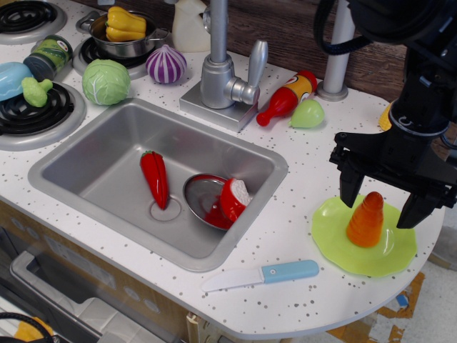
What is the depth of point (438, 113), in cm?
27.9
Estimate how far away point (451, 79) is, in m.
0.271
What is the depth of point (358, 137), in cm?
34.8
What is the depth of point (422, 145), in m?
0.303
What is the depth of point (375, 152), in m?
0.338
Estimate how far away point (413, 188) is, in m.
0.342
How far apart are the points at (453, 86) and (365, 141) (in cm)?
8.8
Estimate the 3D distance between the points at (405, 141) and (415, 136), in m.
0.017
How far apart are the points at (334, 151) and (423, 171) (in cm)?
7.0
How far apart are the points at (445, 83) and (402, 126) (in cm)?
3.8
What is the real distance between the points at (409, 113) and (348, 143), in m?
0.060
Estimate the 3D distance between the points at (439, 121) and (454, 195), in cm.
7.4
